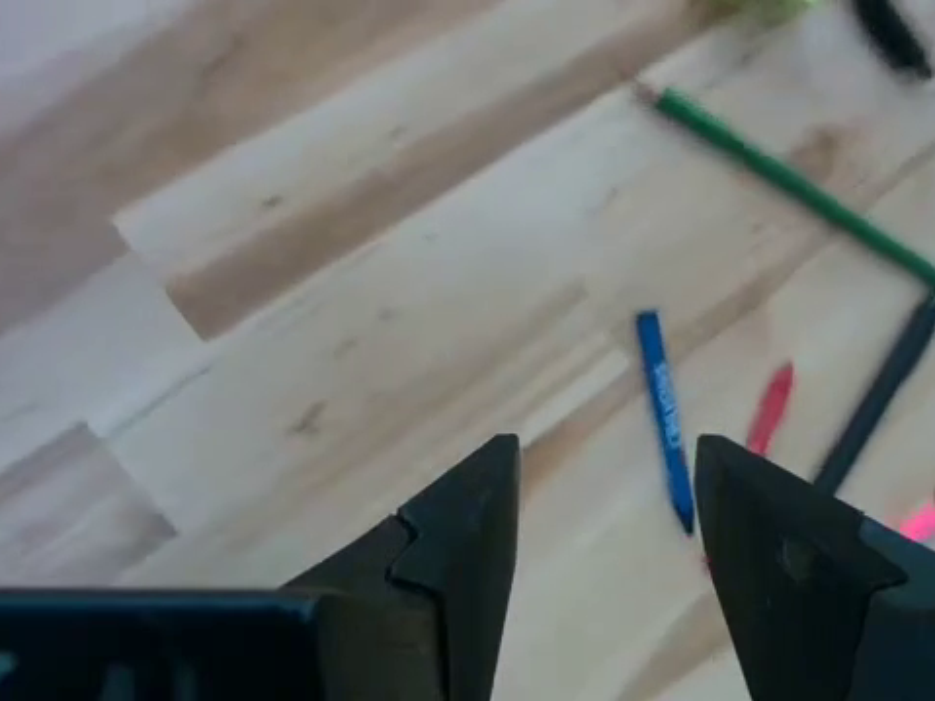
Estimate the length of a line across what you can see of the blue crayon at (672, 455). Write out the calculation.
True size ≈ 9.1 cm
Opposite edges: (644, 310), (688, 534)
Size in the image = √((688 − 644)² + (534 − 310)²) = 228 px
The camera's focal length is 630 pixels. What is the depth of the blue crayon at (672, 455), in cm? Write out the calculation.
Distance from the camera = focal length × true size / size in the image = 630 × 9.1 / 228 = 25.1 cm
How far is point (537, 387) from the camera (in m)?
0.229
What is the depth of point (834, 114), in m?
0.260
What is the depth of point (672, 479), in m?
0.246
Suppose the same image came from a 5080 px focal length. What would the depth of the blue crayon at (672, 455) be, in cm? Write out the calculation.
Distance from the camera = focal length × true size / size in the image = 5080 × 9.1 / 228 = 202.8 cm
